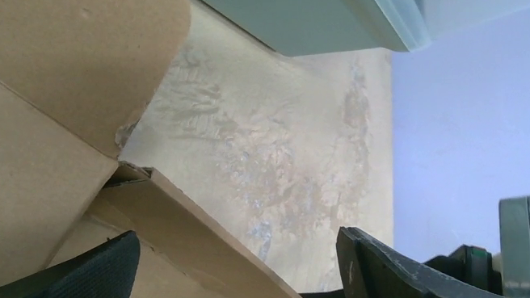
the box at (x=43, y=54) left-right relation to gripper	left
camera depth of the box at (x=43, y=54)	9.4 centimetres
